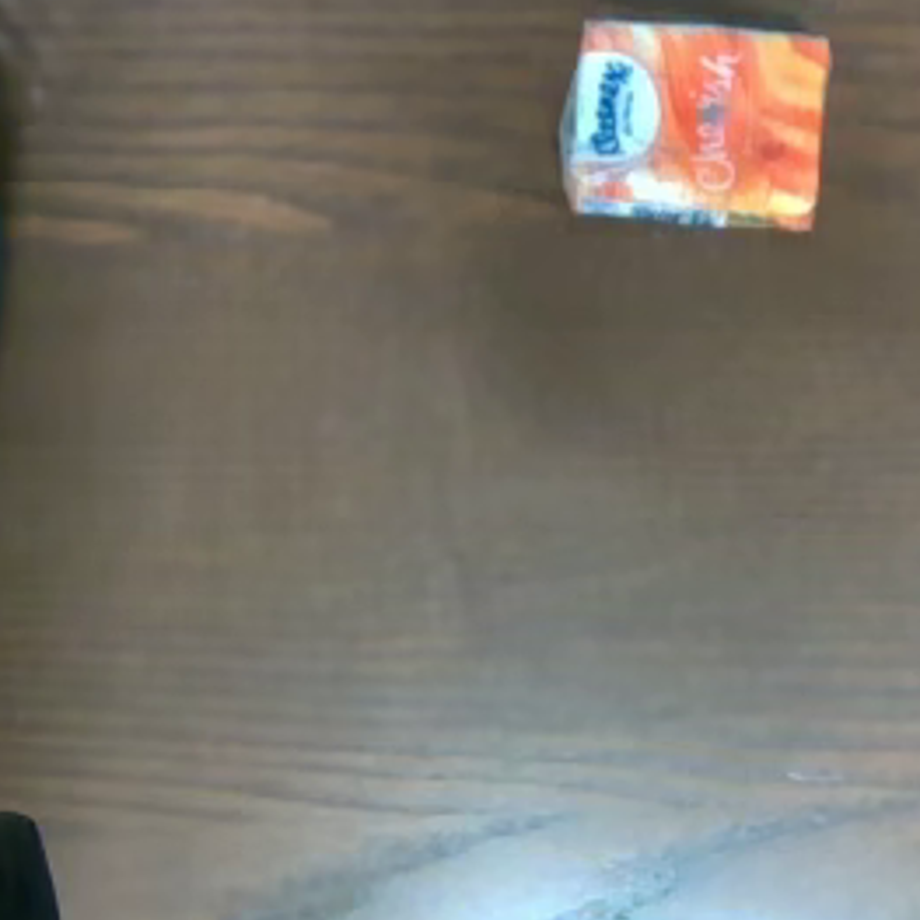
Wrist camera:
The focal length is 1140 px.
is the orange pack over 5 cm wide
yep
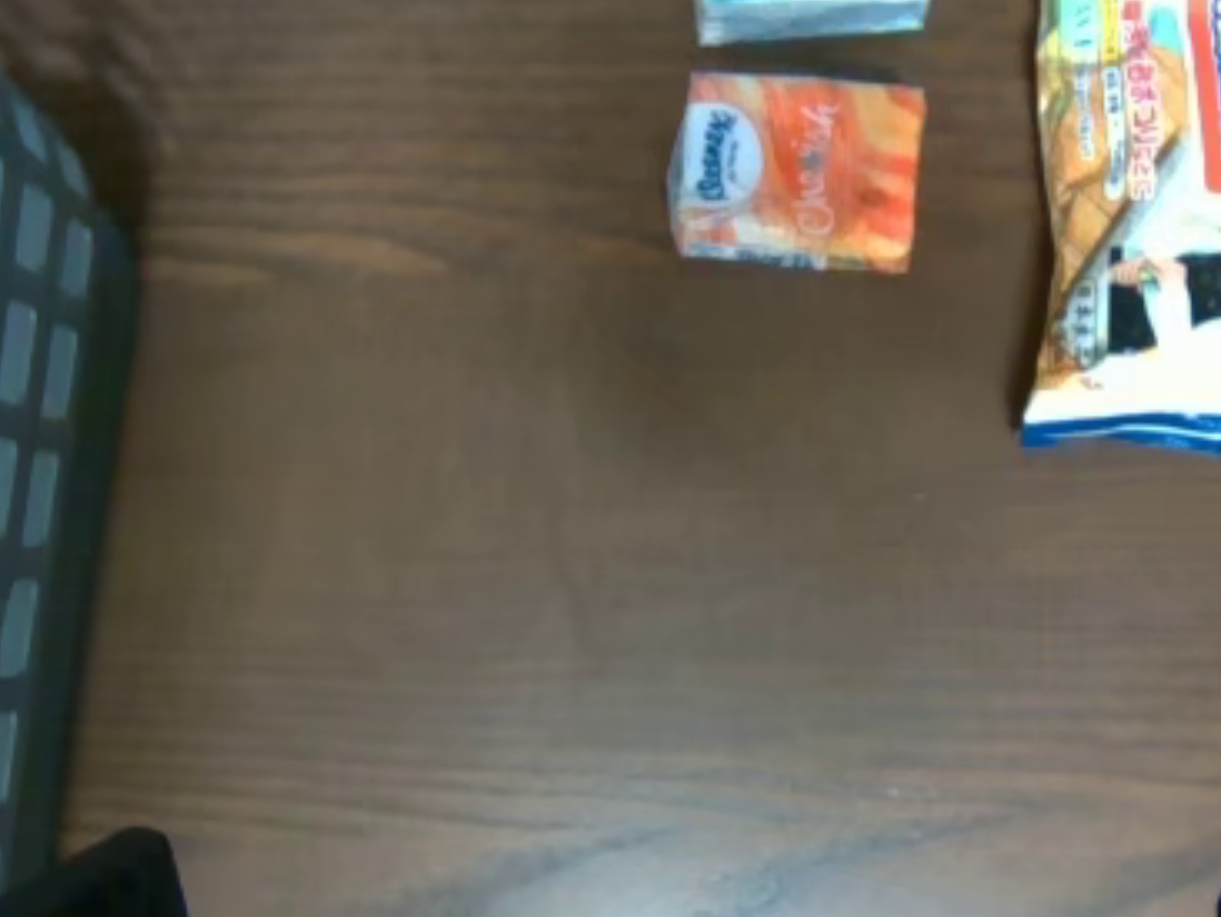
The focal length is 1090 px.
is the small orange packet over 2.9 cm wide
yep
